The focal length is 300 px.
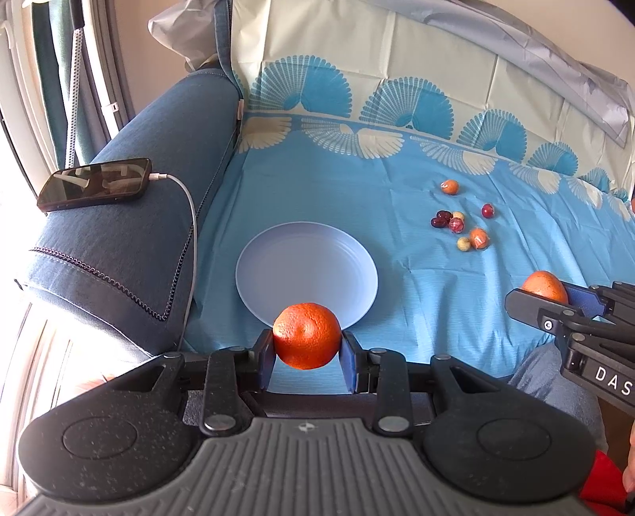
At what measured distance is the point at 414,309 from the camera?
0.42 meters

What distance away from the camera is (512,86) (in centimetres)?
59.9

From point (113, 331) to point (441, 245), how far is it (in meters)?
0.52

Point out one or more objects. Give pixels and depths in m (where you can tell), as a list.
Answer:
- empty pale blue plate [305,261]: 0.450 m
- phone [95,183]: 0.290 m
- blue sofa armrest [131,237]: 0.287 m
- white charging cable [193,222]

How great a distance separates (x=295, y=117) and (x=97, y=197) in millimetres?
571

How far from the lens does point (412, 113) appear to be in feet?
2.29

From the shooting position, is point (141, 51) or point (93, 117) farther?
point (141, 51)

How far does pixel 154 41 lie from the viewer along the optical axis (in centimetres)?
67.5

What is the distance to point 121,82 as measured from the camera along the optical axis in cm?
73.5

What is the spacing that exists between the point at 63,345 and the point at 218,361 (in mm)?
674

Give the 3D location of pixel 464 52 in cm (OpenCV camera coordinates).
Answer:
(42.2, -57.9, 56.3)

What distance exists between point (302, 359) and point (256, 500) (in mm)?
99

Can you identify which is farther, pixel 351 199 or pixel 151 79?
pixel 151 79

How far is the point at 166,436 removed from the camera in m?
0.05

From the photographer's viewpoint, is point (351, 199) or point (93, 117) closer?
point (351, 199)

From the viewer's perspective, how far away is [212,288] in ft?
1.27

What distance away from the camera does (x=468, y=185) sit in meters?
0.63

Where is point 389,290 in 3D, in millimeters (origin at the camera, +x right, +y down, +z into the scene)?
(120, 37, 435)
